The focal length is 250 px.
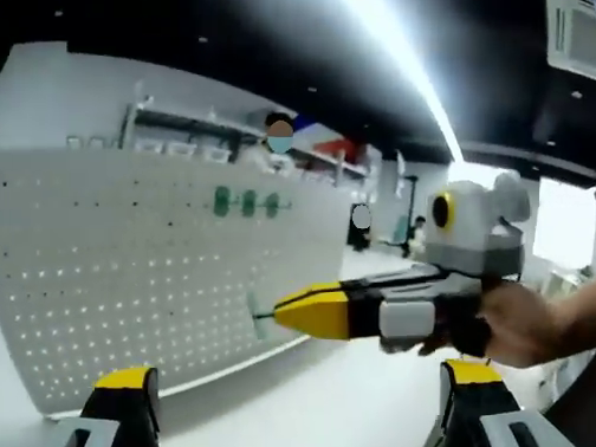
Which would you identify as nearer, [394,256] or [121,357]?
[121,357]

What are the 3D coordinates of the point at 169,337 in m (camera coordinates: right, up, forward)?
(-0.191, -0.164, 0.308)

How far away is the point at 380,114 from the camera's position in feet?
12.061

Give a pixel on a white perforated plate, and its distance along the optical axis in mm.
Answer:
(140, 280), 271 mm

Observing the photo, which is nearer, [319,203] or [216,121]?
[319,203]

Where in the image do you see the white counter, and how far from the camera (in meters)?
(270, 422), 0.289 meters

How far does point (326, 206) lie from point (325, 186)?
0.146 ft

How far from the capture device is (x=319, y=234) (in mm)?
547

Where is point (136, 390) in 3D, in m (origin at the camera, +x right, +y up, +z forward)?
(-0.060, -0.059, 0.062)

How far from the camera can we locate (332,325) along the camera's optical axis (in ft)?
0.441

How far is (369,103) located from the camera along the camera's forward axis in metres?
3.400

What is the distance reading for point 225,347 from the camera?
1.276 feet

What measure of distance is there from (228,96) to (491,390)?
3489mm

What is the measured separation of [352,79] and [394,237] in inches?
82.55

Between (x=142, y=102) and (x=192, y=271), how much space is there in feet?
6.971

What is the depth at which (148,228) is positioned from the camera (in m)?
0.275

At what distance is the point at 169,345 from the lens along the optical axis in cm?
30.7

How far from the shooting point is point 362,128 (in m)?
4.299
